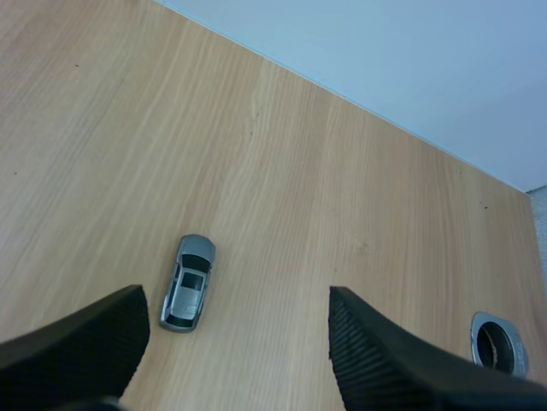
Point (169, 303) and point (250, 244): distance?
a) 131 millimeters
b) 207 millimeters
c) 82 millimeters
c) 82 millimeters
What's the distance from my viewpoint to the car at (189, 283)?
a) 220 millimeters
b) 107 millimeters
a) 220 millimeters
Estimate how far from the lens point (169, 303) is.
a) 134 millimeters
b) 214 millimeters
b) 214 millimeters
Point (528, 271) — depth?
a) 139 millimeters
b) 412 millimeters
c) 239 millimeters
d) 710 millimeters
b) 412 millimeters
which is nearer, point (397, 175) or point (250, 244)
a) point (397, 175)
b) point (250, 244)
b) point (250, 244)
